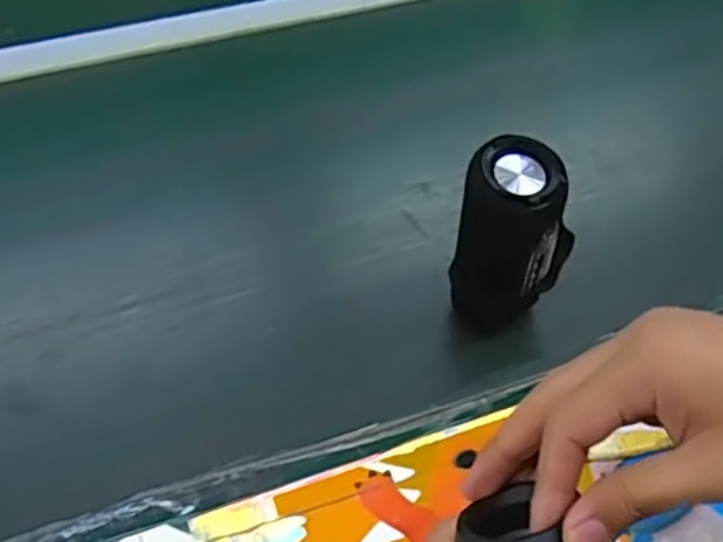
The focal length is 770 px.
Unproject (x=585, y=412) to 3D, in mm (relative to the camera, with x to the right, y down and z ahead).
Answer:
(88, 56, 289)

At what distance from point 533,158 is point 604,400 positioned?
0.24m

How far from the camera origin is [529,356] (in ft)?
1.96

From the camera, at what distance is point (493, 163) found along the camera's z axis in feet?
1.62

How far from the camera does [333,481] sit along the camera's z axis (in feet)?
1.61

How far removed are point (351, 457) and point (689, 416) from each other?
274 millimetres

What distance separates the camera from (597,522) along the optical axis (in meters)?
0.28

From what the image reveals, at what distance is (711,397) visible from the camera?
261 millimetres

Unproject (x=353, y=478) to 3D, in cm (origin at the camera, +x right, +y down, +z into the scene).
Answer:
(-0.3, 13.5, 49.3)

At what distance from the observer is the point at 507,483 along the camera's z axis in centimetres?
34.1

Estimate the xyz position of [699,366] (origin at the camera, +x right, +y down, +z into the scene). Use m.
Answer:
(0.122, 0.034, 0.262)

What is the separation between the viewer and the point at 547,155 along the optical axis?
49.1cm

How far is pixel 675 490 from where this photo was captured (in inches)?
10.77

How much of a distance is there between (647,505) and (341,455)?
258mm

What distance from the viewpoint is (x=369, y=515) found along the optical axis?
47.5cm
